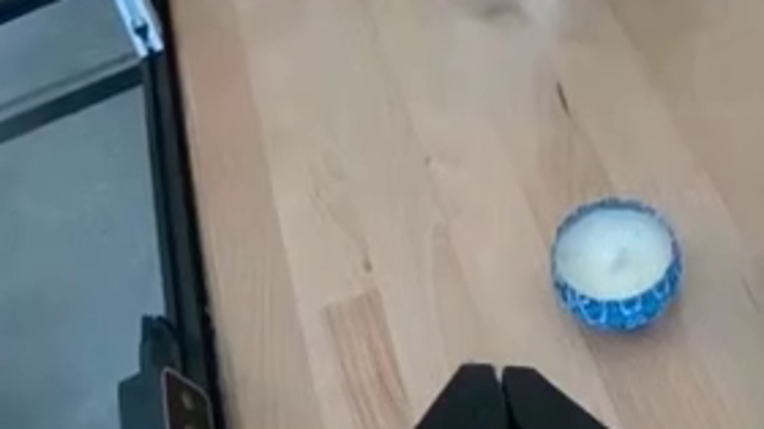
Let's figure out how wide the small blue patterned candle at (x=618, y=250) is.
Maybe 0.060 metres.
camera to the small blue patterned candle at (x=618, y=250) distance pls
I'd say 0.432 metres.
